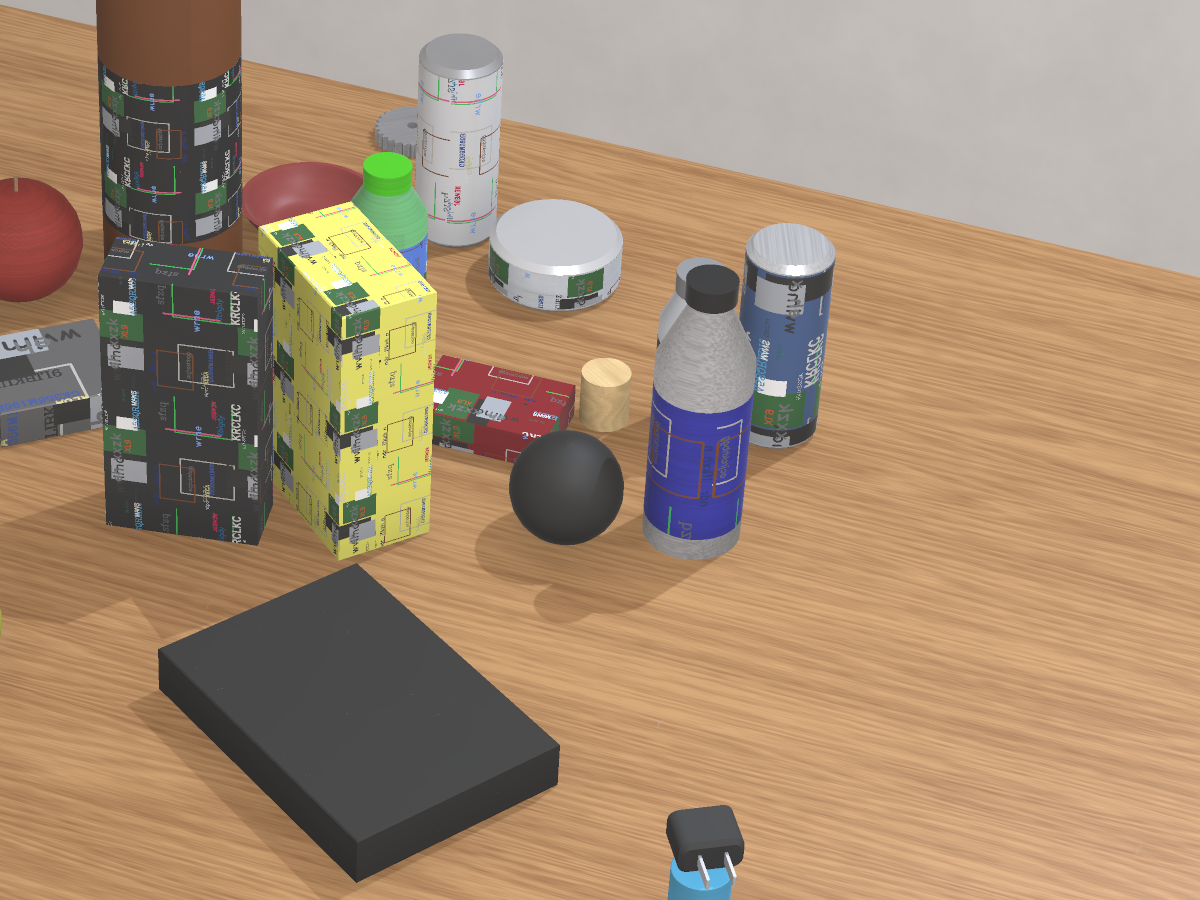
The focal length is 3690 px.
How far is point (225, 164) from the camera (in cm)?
229.0
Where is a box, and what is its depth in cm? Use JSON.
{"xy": [358, 720], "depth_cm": 197.1}
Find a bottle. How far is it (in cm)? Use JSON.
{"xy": [700, 423], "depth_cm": 208.5}
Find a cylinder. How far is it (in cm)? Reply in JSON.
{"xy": [605, 394], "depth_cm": 222.2}
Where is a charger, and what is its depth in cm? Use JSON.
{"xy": [705, 840], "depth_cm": 170.6}
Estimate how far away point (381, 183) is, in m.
2.245
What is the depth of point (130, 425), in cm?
209.4
